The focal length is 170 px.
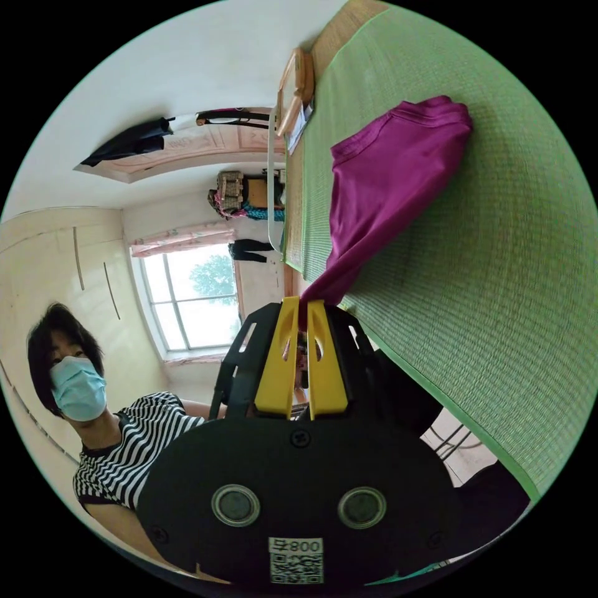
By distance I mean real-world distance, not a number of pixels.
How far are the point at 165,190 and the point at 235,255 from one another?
6.695ft

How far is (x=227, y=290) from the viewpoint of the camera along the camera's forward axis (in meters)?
4.241

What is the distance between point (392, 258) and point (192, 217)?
4.094 m

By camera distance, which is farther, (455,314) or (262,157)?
(262,157)

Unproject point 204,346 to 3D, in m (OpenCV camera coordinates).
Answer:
(-3.002, 1.248, 4.794)

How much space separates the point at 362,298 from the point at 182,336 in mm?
5571

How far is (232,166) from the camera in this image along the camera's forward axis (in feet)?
6.673

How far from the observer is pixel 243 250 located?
3.649 meters

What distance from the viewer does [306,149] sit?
0.624 m

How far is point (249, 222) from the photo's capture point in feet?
11.339

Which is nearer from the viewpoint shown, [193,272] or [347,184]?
[347,184]

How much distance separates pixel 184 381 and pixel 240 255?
14.322 feet

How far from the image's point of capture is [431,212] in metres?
0.202

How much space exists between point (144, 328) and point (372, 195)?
18.197ft

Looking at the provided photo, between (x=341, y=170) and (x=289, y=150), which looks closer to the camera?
(x=341, y=170)

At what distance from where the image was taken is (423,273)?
23.9 cm

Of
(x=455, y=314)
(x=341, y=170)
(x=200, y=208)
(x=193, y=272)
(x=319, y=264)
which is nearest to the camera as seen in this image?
(x=455, y=314)

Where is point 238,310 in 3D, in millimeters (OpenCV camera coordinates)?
(-1650, 119, 4356)

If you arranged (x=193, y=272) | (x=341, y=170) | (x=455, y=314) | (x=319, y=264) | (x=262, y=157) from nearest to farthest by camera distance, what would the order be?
1. (x=455, y=314)
2. (x=341, y=170)
3. (x=319, y=264)
4. (x=262, y=157)
5. (x=193, y=272)

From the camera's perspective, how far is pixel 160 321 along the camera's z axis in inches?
158.45

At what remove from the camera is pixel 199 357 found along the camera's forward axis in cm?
447.8

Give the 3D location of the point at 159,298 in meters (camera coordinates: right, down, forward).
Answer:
(-3.815, -0.192, 3.784)

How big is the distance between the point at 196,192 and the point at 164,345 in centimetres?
435.2
